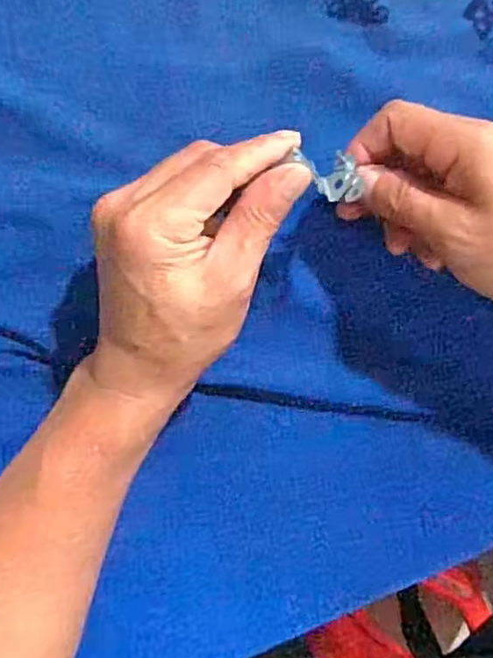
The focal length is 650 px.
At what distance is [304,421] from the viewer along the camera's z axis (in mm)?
410

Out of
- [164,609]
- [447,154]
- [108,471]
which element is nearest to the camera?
[447,154]

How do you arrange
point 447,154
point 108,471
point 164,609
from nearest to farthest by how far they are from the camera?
point 447,154, point 108,471, point 164,609

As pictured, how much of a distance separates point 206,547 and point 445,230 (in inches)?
9.27

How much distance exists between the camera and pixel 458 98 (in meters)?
0.365

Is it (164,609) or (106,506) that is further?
(164,609)

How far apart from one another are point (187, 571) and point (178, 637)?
0.033 metres

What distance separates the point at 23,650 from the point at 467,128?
298 mm

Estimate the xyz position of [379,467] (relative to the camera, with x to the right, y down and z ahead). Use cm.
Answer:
(8.3, 8.6, 40.6)

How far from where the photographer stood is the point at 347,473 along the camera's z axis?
0.408m

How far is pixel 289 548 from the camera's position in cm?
40.5

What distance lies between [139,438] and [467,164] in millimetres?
192

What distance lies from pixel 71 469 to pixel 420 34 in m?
0.295

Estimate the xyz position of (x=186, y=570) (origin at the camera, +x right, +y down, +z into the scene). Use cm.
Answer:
(-3.3, 13.7, 39.3)

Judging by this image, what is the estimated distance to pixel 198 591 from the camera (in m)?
0.393

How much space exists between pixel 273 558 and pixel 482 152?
0.267 m

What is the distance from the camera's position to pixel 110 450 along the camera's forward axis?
306 mm

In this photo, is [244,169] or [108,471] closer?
[244,169]

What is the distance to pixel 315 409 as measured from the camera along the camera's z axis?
0.408 m

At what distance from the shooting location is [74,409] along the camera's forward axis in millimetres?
308

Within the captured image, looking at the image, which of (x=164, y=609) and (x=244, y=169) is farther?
(x=164, y=609)

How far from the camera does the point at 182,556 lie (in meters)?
0.393

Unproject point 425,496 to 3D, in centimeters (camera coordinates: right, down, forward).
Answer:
(11.0, 10.2, 39.8)
